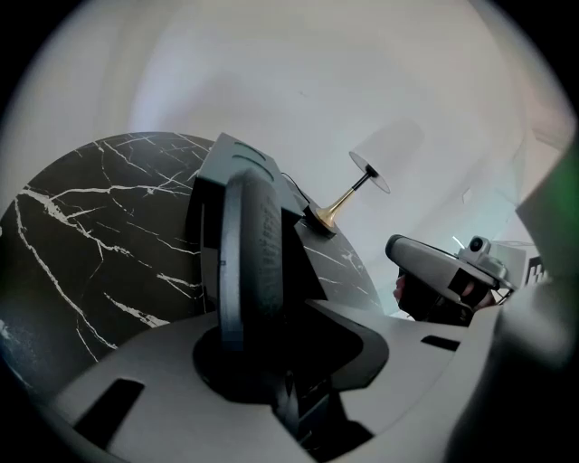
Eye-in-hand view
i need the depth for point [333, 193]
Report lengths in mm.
Point [333, 193] sits about 567 mm away.

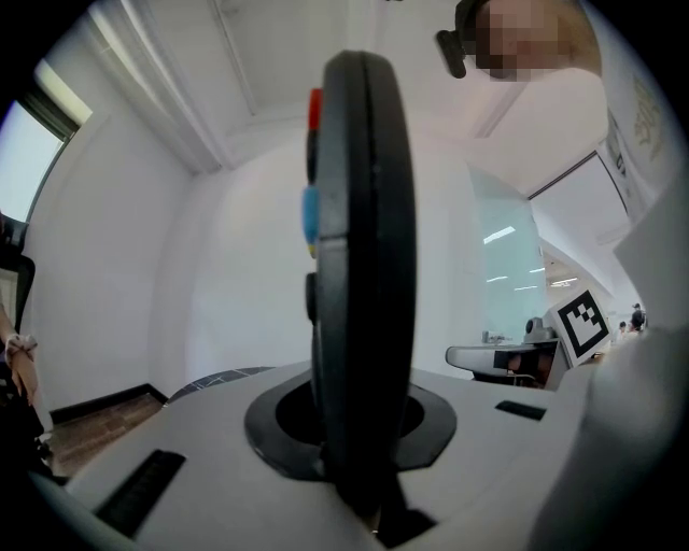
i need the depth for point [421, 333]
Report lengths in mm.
Point [421, 333] sits about 826 mm away.

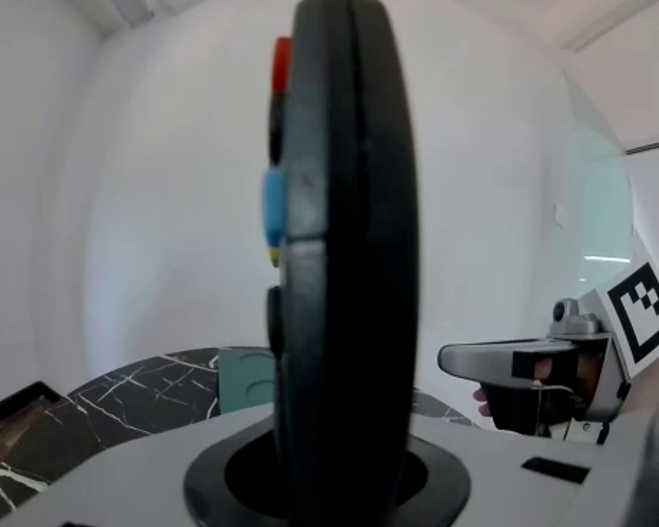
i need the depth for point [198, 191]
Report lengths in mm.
Point [198, 191] sits about 569 mm away.

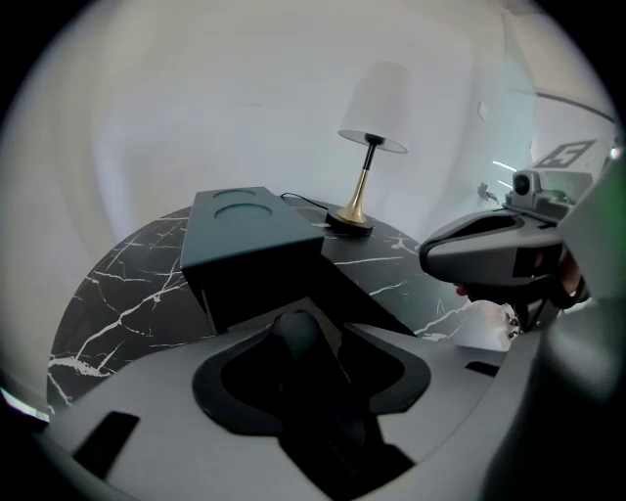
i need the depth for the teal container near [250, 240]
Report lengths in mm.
The teal container near [250, 240] sits about 144 mm away.

